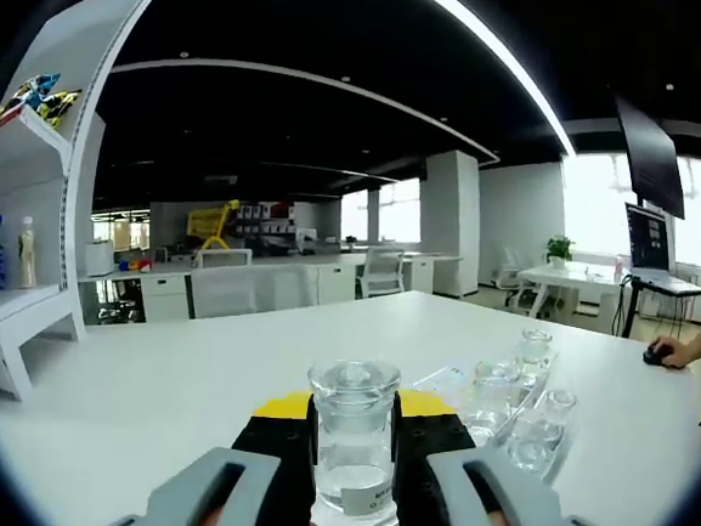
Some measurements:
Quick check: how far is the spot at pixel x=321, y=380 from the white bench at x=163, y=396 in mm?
405
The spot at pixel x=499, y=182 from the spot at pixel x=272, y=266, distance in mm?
4826
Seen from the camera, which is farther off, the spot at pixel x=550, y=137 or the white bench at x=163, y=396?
spot at pixel x=550, y=137
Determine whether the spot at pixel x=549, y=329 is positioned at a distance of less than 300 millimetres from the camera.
no
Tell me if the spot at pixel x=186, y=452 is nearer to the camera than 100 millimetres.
no
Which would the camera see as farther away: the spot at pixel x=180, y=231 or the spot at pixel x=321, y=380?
spot at pixel x=180, y=231
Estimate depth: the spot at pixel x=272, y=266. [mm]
900
